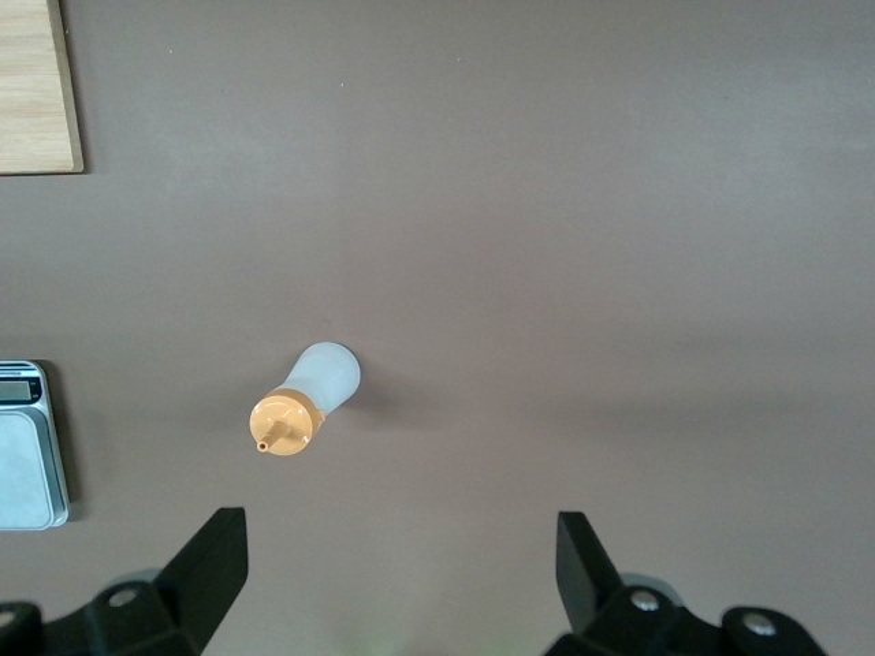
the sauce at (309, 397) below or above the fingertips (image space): above
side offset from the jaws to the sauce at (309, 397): 9.7 cm left
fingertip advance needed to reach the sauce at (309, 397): 28.3 cm
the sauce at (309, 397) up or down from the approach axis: down
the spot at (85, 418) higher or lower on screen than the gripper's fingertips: higher
